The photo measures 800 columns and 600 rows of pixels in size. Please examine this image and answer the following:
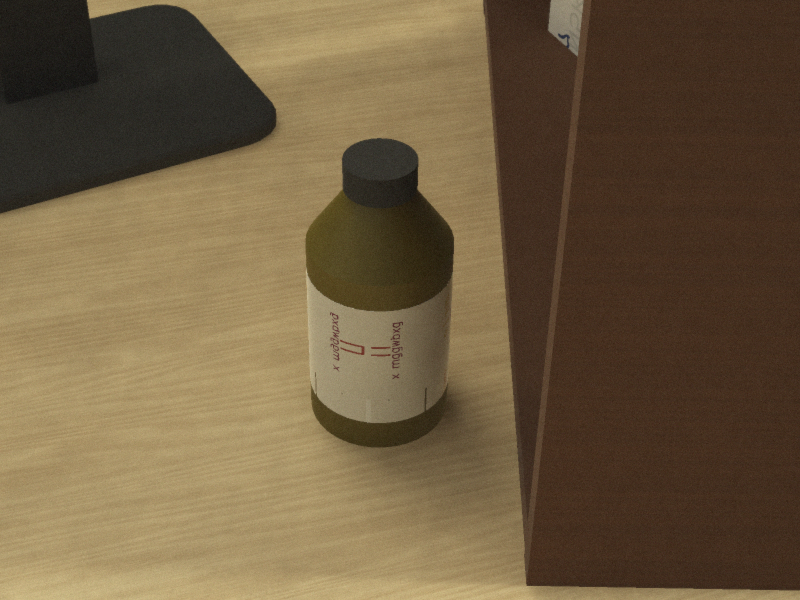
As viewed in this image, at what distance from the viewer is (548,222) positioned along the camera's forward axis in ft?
2.313

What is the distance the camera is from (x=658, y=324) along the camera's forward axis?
0.458 m

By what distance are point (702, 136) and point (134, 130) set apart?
43.9 cm

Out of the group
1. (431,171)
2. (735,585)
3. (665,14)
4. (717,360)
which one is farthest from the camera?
(431,171)

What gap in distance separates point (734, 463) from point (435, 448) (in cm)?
14.7

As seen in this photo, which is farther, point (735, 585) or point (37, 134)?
point (37, 134)

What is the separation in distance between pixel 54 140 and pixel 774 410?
44.9 centimetres

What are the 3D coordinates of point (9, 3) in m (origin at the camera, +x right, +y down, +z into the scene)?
(-0.215, -0.163, 0.761)

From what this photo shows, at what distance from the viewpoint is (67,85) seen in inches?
31.79

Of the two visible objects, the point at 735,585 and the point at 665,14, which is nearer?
the point at 665,14

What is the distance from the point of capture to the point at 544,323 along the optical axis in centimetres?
64.3

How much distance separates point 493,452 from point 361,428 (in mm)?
58

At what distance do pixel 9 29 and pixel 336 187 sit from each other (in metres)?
0.204

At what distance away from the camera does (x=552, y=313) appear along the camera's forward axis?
1.534 ft

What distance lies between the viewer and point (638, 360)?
1.535 feet

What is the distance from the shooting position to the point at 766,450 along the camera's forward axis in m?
0.495

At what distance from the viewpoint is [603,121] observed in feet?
1.339

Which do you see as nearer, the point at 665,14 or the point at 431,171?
the point at 665,14

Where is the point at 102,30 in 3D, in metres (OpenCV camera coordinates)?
(-0.186, -0.168, 0.865)

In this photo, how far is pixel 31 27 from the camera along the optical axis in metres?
0.776

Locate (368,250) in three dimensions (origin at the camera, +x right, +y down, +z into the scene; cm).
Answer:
(-1.2, -1.9, 54.3)

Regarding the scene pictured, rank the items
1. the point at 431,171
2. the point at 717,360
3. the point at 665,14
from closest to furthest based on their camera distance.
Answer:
the point at 665,14 < the point at 717,360 < the point at 431,171

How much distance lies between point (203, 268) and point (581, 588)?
263mm
